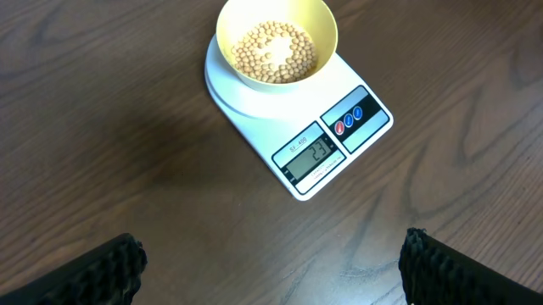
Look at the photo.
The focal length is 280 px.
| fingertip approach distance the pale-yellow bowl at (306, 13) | 10.4 inches. |
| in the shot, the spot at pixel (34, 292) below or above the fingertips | Below. |
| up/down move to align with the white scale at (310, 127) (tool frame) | Down 1.5 inches. |
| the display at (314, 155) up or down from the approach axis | Down. |
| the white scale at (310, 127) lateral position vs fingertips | Right 1.6 inches. |
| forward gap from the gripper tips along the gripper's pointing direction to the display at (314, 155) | 8.0 inches. |
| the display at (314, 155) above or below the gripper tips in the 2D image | Above. |
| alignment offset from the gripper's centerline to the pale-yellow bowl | Right 1.4 inches, up 3.1 inches. |
